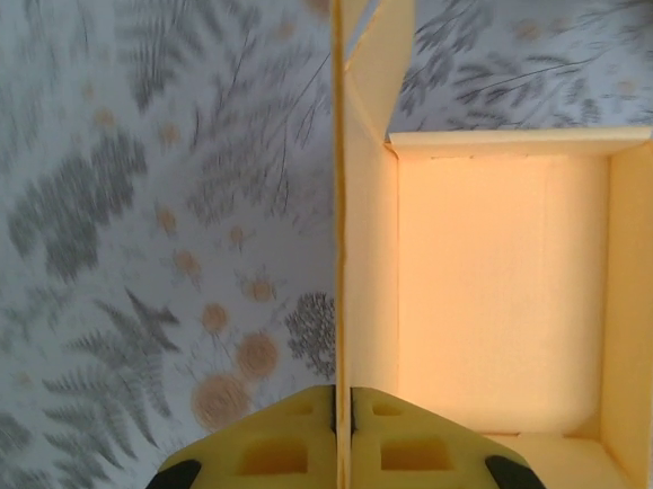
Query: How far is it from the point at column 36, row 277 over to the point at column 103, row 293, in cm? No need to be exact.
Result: 6 centimetres
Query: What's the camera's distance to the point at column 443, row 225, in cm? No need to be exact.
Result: 22 centimetres
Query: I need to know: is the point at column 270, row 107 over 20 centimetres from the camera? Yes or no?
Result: yes
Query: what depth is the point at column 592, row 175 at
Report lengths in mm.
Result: 203 millimetres
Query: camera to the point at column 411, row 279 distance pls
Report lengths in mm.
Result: 226 millimetres
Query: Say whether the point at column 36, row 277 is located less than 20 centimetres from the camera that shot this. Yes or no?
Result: no
